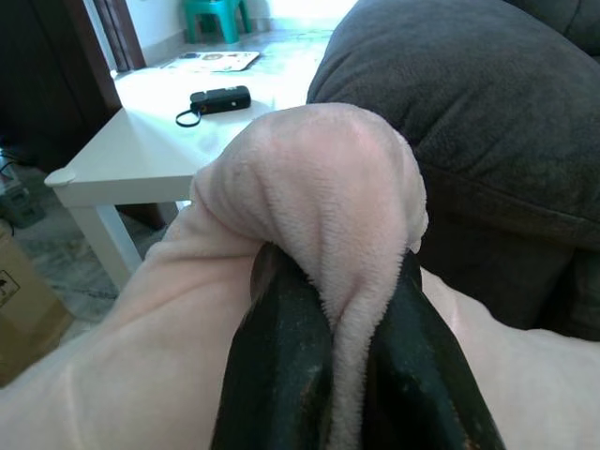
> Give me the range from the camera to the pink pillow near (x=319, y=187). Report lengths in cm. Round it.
7 centimetres
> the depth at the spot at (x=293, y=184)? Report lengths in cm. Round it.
7 centimetres
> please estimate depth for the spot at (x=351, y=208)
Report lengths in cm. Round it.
6 centimetres
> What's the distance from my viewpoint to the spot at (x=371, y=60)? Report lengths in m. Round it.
0.26 metres
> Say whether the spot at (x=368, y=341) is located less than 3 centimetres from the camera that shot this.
No
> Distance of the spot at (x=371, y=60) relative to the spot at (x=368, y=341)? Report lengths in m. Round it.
0.24 metres
